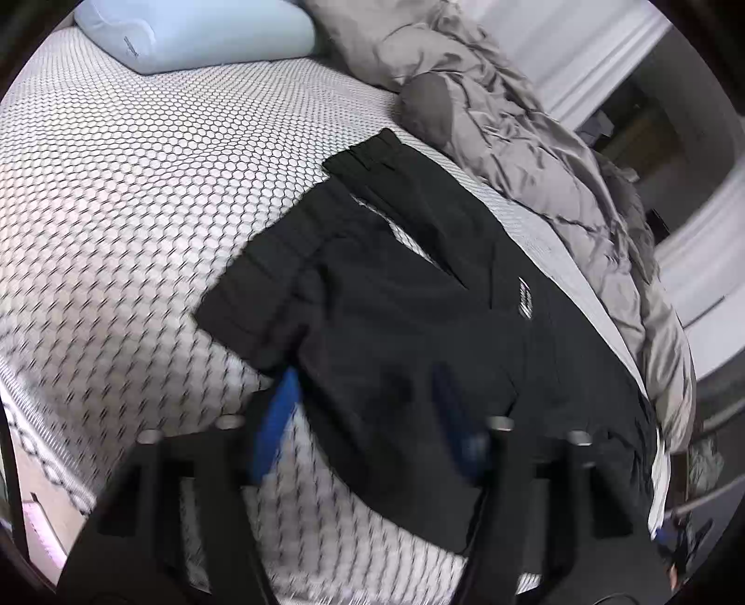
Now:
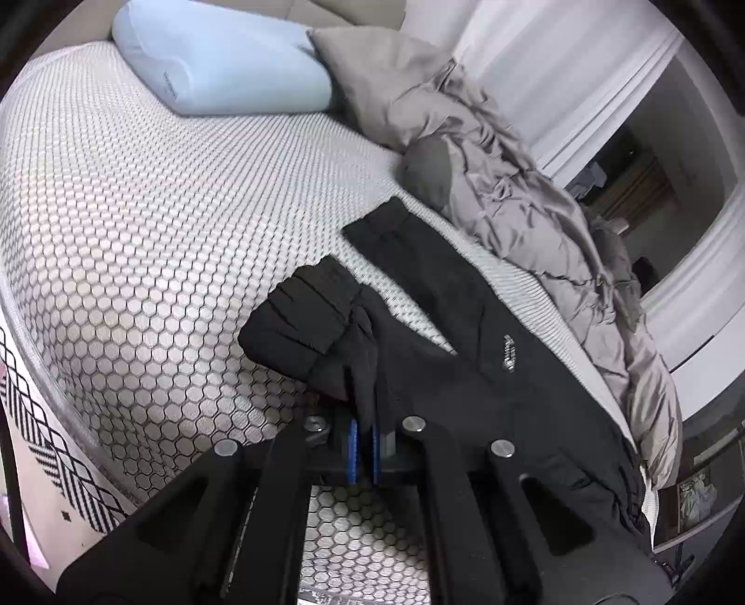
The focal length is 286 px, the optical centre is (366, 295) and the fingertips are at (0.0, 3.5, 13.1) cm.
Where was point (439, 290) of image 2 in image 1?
[442, 226]
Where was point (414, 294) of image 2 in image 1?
[410, 229]
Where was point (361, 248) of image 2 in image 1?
[346, 181]
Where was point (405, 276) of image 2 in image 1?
[399, 210]
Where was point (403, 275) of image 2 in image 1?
[396, 209]
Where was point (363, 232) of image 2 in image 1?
[349, 164]
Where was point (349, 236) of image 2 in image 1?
[333, 168]
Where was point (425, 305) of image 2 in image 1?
[425, 241]
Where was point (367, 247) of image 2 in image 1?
[354, 179]
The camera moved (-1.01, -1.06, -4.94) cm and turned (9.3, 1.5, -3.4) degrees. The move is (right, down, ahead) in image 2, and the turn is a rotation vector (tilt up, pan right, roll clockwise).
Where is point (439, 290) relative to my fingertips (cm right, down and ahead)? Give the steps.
Match in image 1: (442, 226)
Lens distortion: too large to triangulate
Depth ≈ 32.3 cm
Right of the camera ≈ 8.5 cm
Down from the camera ≈ -0.6 cm
Offset = (right, down, depth) − fingertips = (8.5, -0.6, 32.3) − (0.0, 3.5, 13.1) = (8.5, -4.1, 19.2) cm
Would closing now pinch that exact spot? no
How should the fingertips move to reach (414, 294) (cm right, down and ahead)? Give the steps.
Match in image 1: (410, 229)
Lens distortion: too large to triangulate
Depth ≈ 31.8 cm
Right of the camera = (x − centre x) × depth / focal length = (414 − 366) × 31.8 / 286 = 5.3 cm
Down from the camera = (y − centre y) × depth / focal length = (294 − 295) × 31.8 / 286 = -0.1 cm
Offset = (right, down, depth) − fingertips = (5.3, -0.1, 31.8) − (0.0, 3.5, 13.1) = (5.3, -3.6, 18.7) cm
Would closing now pinch that exact spot? no
